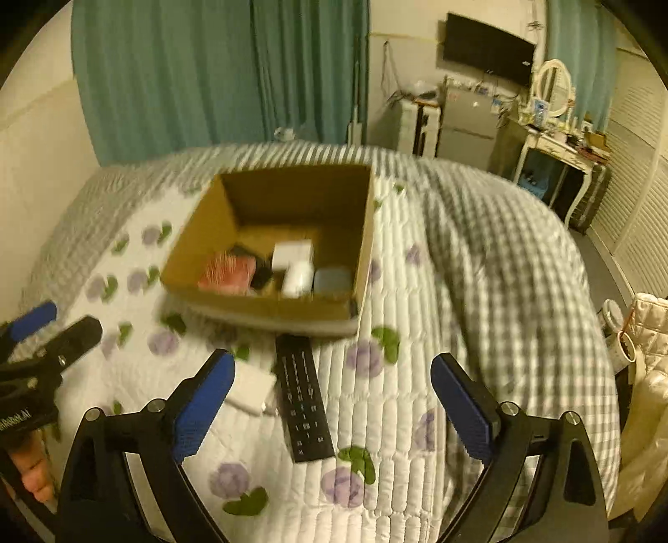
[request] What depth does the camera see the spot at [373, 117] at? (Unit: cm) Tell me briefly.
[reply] Roughly 181.6 cm from the viewpoint.
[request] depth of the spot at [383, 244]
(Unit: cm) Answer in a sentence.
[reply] Its depth is about 36.9 cm.
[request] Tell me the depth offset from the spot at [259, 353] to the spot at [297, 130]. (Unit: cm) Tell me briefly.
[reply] 149.9 cm farther.
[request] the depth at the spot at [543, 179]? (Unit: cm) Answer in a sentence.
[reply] I'd estimate 149.0 cm.
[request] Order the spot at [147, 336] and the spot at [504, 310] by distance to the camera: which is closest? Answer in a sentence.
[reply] I'd say the spot at [504, 310].
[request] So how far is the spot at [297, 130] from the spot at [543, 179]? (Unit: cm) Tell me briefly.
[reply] 209.1 cm
